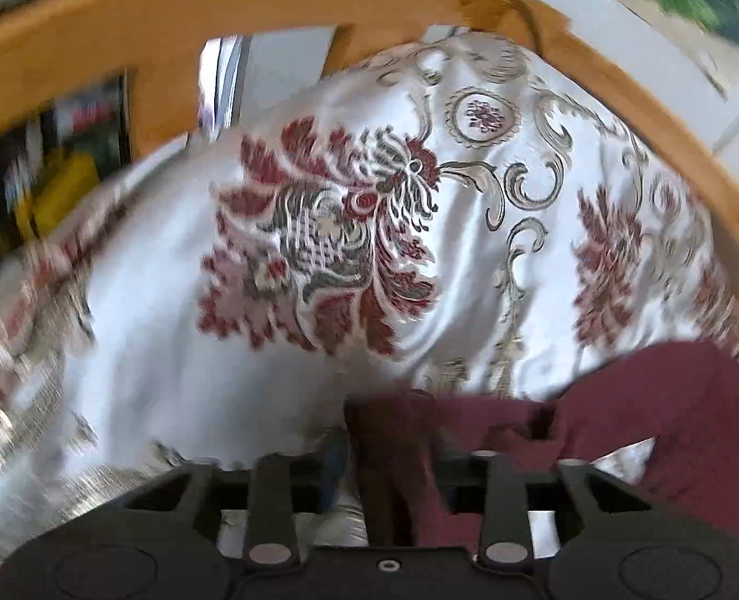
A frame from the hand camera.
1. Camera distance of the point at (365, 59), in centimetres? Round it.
31
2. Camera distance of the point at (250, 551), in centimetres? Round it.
6
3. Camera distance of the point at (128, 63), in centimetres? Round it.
16
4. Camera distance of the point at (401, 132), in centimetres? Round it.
27
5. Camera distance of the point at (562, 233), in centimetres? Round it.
31
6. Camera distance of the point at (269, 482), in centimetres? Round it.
8
